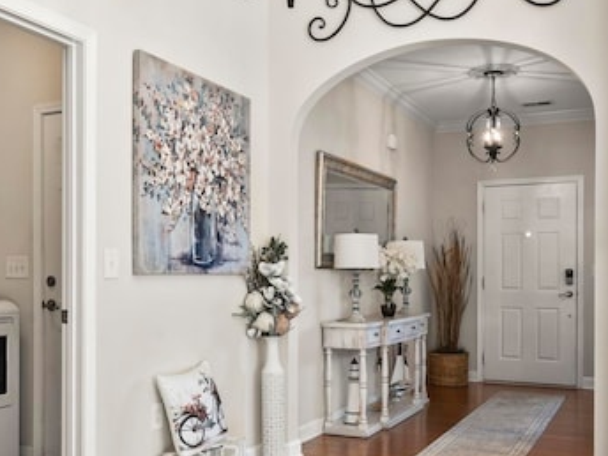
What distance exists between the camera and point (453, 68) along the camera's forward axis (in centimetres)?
636

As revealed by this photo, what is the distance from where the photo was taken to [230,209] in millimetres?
4269

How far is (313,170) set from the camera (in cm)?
546

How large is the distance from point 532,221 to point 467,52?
2.69 m

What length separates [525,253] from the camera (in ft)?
26.4

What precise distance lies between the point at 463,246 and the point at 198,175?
4831mm

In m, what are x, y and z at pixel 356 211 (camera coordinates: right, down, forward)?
(0.40, -0.13, 6.20)

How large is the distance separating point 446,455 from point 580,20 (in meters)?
2.61

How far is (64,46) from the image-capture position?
3.26 metres

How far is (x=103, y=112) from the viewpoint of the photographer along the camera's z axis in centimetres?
336

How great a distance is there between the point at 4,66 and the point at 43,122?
43 cm

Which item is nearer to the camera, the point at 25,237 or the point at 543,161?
the point at 25,237

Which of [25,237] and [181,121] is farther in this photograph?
[25,237]

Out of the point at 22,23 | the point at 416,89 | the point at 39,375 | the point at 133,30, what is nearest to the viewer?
the point at 22,23

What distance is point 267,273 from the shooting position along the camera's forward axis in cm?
439

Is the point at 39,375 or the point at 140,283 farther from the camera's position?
the point at 39,375

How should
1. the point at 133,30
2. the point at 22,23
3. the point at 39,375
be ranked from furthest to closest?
the point at 39,375, the point at 133,30, the point at 22,23

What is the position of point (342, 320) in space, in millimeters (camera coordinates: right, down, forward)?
(275, 668, 5837)

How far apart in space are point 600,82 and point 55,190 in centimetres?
299

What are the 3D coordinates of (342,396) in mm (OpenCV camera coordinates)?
(275, 1220, 5877)

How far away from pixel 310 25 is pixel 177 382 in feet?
7.19

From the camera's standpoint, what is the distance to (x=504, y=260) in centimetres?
813

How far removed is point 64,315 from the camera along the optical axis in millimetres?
3290
